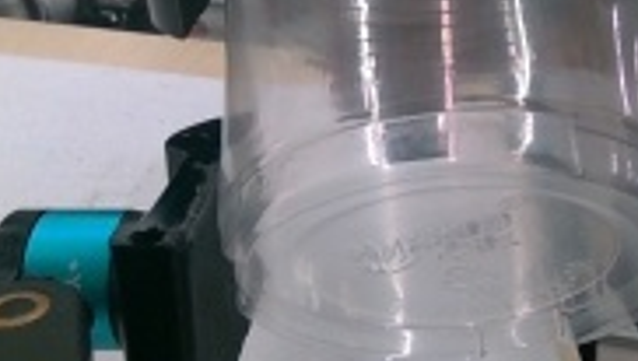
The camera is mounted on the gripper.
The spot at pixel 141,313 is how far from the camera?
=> roughly 8.5 centimetres
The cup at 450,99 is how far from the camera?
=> roughly 8.0 centimetres
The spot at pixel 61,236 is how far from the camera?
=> roughly 9.1 centimetres
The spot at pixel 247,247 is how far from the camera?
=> roughly 8.9 centimetres
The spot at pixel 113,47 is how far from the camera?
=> roughly 58.9 centimetres
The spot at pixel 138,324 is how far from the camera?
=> roughly 8.5 centimetres
